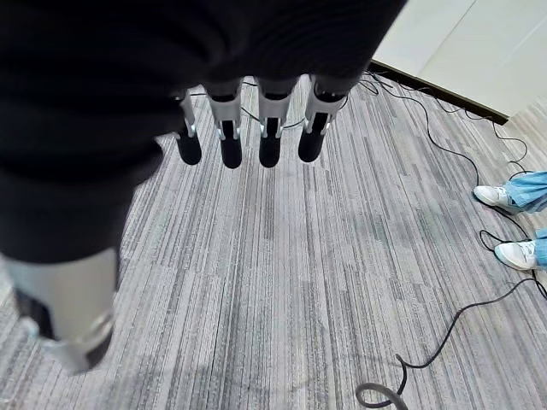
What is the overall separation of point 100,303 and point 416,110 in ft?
5.345

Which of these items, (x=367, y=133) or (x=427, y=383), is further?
(x=367, y=133)

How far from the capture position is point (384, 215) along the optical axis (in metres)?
0.874

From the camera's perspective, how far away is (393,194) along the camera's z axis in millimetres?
940

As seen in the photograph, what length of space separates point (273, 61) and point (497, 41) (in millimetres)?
2012

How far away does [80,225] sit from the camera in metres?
0.056

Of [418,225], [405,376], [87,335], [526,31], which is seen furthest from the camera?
[526,31]

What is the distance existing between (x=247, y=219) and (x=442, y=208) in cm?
74.3

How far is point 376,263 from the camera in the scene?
2.550 ft

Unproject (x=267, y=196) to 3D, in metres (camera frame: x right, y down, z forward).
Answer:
(0.002, -0.076, 0.791)

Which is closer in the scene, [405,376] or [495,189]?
[405,376]

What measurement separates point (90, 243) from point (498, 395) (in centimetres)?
99.2

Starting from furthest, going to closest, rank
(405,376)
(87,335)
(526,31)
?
(526,31)
(405,376)
(87,335)

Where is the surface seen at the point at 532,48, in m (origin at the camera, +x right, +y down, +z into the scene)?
(1.404, -0.920, 1.375)

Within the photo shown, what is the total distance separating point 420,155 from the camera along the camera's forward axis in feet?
3.733

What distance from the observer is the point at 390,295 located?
0.736m

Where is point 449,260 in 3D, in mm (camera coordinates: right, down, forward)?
(586, 124, 865)

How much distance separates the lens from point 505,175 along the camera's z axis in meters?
1.338

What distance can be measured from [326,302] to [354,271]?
131mm

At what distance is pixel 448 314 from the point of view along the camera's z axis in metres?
0.756

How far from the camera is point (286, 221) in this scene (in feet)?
2.526

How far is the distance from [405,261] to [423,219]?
0.695 ft

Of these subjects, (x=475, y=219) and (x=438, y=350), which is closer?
(x=438, y=350)
